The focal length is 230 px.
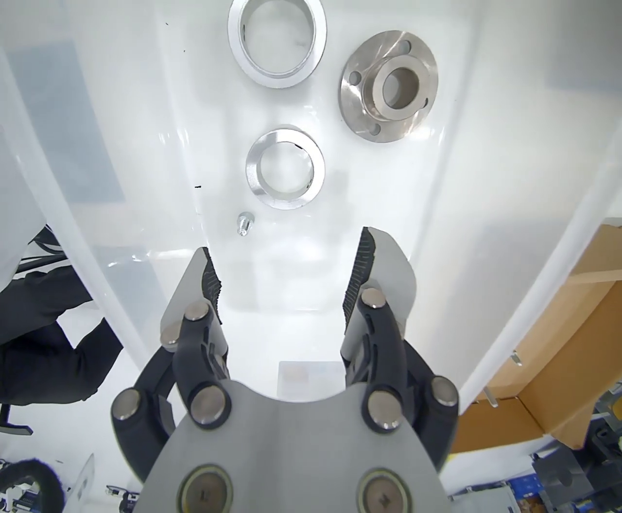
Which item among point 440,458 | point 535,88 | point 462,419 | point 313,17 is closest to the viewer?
point 440,458

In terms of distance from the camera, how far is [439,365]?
282 mm

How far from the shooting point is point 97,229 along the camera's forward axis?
18.5 cm

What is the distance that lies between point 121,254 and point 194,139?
0.407 feet

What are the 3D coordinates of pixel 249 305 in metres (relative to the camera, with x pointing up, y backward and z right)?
(-0.056, -0.232, -0.050)

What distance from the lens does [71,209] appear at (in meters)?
0.079

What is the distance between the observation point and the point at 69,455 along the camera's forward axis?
8.200 feet

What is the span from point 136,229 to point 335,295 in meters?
0.179

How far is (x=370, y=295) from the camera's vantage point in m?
0.085

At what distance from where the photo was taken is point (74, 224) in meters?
0.080

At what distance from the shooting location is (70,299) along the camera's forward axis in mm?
659

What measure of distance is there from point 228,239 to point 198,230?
0.077ft

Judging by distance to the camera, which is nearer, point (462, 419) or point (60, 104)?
point (60, 104)

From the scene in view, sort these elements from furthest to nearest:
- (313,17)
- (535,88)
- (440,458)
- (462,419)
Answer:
(462,419), (535,88), (313,17), (440,458)

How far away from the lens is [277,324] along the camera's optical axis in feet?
0.812

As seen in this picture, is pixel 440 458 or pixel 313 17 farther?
pixel 313 17

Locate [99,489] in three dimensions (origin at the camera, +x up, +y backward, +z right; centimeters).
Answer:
(-289.7, -248.2, -238.3)

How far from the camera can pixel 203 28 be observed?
0.386ft

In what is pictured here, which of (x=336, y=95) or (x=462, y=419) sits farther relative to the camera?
(x=462, y=419)

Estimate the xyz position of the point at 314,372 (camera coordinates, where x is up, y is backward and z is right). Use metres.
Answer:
(-0.099, -0.186, 0.012)

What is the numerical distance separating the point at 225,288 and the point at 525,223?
268mm

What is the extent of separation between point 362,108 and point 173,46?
110 mm
